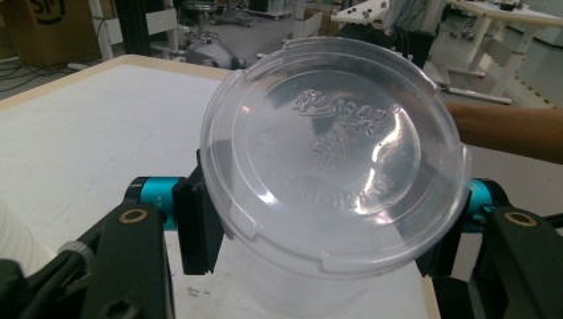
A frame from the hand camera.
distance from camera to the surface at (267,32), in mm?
Roughly 3546 millimeters.
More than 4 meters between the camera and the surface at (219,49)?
no
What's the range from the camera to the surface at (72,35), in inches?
80.9 inches.
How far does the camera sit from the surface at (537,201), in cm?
The camera is 134.1 centimeters from the surface at (537,201).
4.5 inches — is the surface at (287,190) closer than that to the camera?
yes
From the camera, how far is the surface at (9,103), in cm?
38.8 centimeters.
